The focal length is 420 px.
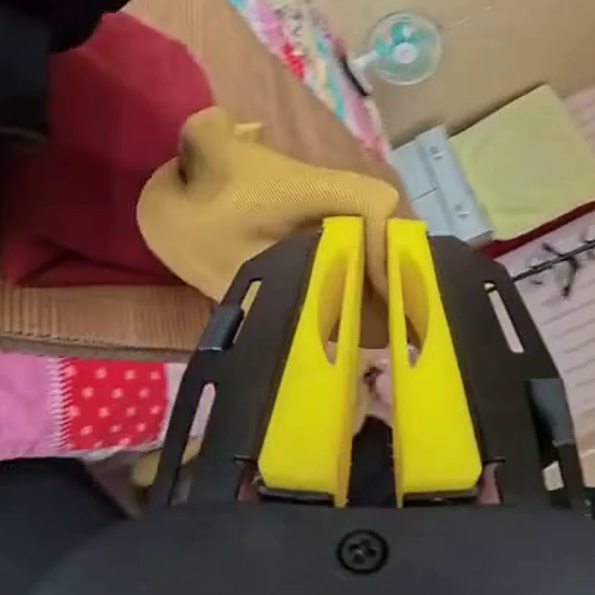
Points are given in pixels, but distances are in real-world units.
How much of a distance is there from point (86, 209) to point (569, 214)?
278.1 centimetres

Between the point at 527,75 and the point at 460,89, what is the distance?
53.3 centimetres

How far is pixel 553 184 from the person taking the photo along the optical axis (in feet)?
7.50

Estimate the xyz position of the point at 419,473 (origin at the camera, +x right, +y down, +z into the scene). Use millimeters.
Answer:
(19, 31, 66)

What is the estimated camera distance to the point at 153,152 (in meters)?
0.38

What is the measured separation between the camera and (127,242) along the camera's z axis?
347 mm

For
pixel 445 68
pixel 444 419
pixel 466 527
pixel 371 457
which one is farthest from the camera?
pixel 445 68

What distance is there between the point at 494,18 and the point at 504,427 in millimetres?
2507

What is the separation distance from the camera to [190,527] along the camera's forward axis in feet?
0.19

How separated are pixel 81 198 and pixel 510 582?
1.144 feet

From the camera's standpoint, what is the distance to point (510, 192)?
2.42m

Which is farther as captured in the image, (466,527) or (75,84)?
(75,84)

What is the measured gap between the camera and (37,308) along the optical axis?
30.9 centimetres

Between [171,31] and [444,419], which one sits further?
[171,31]

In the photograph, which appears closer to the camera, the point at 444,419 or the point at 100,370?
the point at 444,419

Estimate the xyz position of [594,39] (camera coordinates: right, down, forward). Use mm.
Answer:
(1944, -1692, 1936)

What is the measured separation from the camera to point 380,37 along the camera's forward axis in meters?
1.61

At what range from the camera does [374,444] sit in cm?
80.6

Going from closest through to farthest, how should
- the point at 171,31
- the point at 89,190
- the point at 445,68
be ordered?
1. the point at 89,190
2. the point at 171,31
3. the point at 445,68

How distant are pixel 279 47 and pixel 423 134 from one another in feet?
6.13

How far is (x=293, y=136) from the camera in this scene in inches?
36.77

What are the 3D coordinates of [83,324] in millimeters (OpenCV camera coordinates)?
(-184, 28, 342)

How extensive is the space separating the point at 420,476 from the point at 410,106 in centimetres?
273.3
